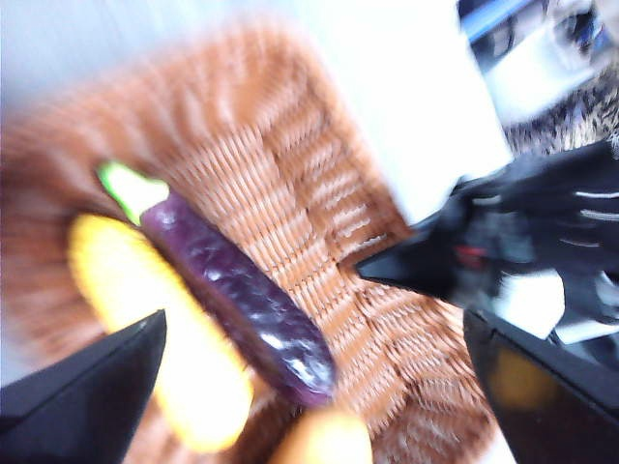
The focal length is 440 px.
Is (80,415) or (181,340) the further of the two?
(181,340)

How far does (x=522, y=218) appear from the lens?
217mm

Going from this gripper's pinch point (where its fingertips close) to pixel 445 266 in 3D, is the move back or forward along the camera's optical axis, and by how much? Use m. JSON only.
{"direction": "forward", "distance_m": 0.115}

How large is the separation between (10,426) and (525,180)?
215 millimetres

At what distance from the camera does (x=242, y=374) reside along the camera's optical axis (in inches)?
10.51

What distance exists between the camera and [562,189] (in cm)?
20.0

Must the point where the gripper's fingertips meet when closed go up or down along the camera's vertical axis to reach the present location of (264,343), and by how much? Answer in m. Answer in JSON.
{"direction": "down", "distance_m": 0.033}

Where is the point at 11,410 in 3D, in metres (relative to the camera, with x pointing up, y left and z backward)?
(-0.029, 0.049, -0.070)

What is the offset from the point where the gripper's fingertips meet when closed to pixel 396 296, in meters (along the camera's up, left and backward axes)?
(-0.018, -0.056, -0.175)

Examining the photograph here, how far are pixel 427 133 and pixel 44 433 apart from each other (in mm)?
467

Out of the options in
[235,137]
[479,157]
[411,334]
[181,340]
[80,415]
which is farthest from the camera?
[479,157]

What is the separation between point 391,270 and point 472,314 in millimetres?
151

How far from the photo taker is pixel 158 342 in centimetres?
11.3

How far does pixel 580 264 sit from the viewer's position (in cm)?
20.4

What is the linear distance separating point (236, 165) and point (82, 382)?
8.57 inches

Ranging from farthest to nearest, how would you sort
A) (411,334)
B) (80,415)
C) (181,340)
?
(411,334) > (181,340) > (80,415)

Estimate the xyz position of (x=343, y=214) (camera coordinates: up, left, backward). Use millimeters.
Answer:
(13, -19, -307)

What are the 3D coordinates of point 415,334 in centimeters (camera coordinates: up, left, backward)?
(-7.3, -7.0, -31.2)

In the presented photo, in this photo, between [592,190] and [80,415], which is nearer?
[80,415]

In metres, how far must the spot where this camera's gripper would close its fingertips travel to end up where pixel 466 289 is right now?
0.136

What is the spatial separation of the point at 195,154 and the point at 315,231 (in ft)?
0.320

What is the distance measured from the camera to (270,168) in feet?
0.985

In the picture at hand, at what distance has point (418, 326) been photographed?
0.307m

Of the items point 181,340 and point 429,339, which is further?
point 429,339

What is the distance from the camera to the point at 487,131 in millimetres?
565

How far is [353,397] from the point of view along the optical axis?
82 mm

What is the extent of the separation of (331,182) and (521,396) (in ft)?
0.734
